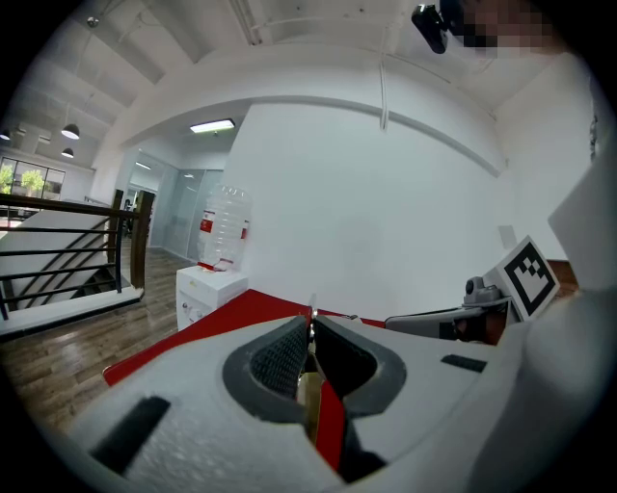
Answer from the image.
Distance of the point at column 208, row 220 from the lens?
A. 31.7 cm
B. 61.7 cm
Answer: B
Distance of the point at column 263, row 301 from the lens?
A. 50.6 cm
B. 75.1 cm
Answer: B
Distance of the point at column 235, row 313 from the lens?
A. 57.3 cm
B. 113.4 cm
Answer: A
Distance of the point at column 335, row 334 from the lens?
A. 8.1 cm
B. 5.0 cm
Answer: A
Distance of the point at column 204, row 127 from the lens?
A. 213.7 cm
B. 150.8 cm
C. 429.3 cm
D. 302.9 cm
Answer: A
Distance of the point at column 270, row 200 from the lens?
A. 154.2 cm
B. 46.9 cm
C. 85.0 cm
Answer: C
